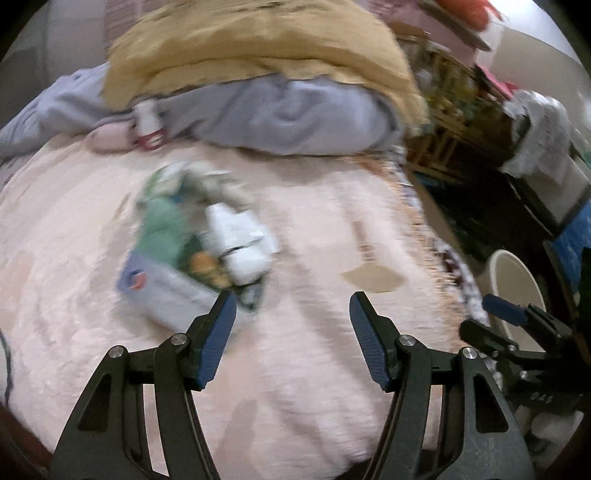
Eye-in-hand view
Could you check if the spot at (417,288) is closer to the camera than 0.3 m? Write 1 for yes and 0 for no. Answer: 1
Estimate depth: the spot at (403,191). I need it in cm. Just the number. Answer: 33.9
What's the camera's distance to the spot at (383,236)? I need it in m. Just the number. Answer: 0.283
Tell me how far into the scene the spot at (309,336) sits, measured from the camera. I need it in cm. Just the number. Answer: 19.7
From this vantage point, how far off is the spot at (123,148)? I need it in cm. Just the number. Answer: 35.2
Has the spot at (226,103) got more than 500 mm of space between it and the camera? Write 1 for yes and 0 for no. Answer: 0
